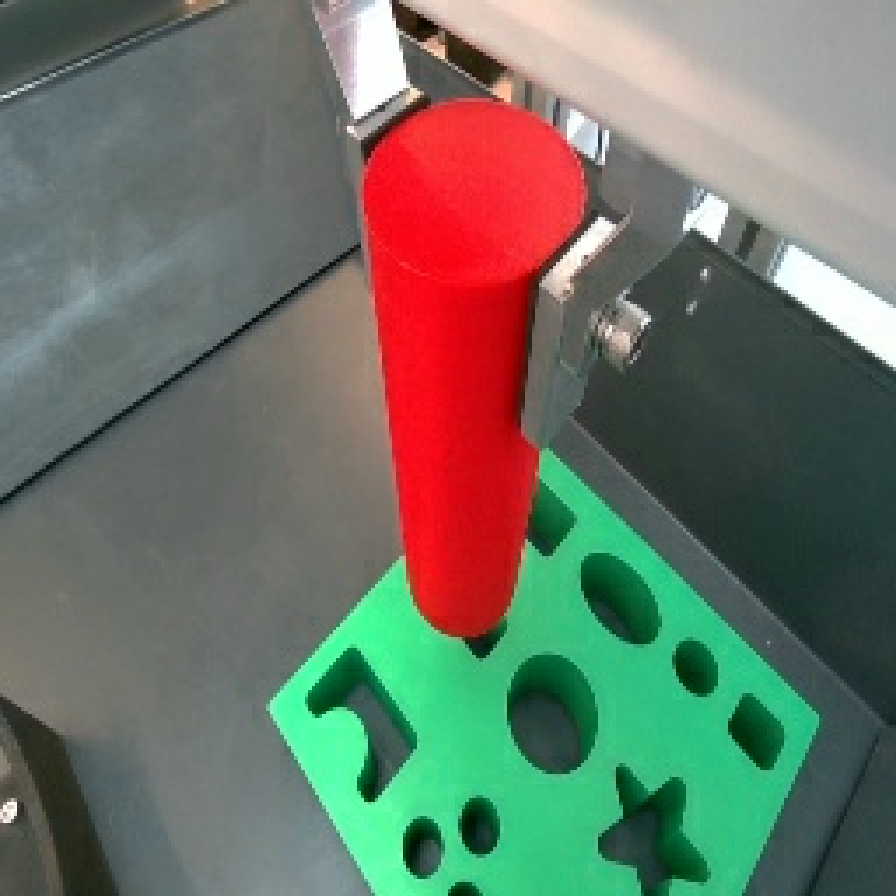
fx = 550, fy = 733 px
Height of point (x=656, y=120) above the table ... 331 millimetres
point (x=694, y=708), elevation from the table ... 49 millimetres
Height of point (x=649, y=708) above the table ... 49 millimetres
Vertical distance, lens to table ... 369 millimetres
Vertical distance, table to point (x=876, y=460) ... 121 millimetres
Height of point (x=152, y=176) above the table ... 91 millimetres
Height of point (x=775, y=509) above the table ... 59 millimetres
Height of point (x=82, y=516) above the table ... 0 millimetres
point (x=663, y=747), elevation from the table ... 49 millimetres
